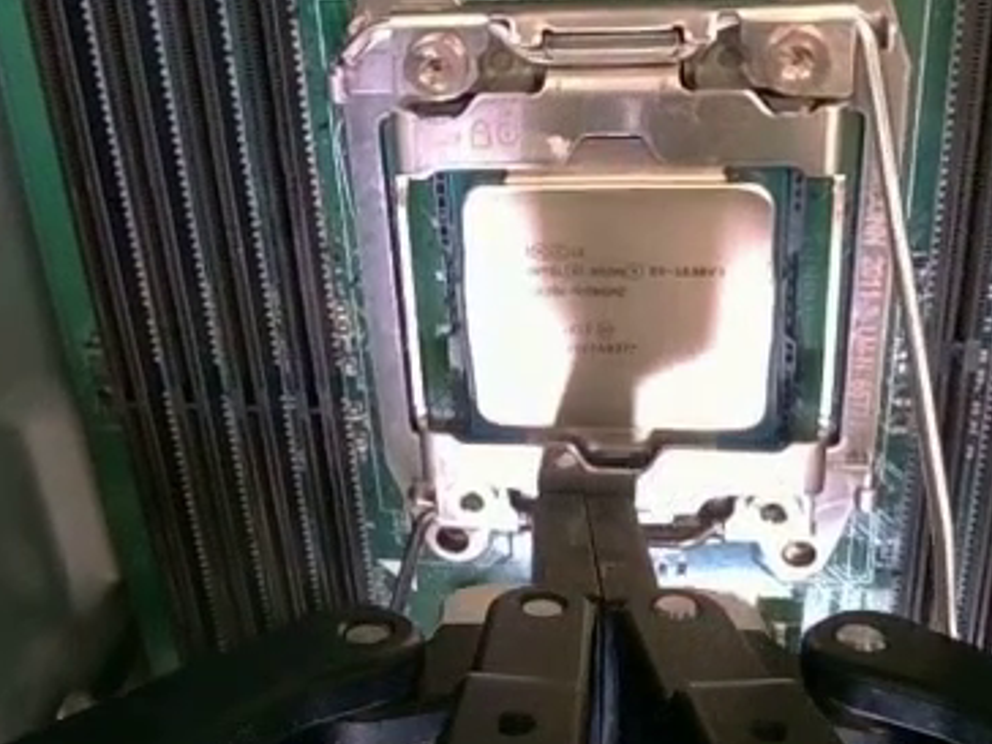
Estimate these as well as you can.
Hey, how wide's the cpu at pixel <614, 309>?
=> ~0.043 m
